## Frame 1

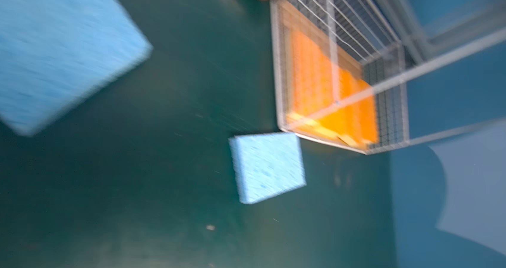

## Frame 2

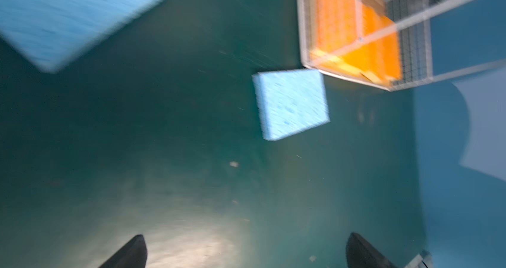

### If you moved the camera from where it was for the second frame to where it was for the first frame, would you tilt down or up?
up

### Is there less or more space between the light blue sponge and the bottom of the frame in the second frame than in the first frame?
more

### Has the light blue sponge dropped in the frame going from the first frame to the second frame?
no

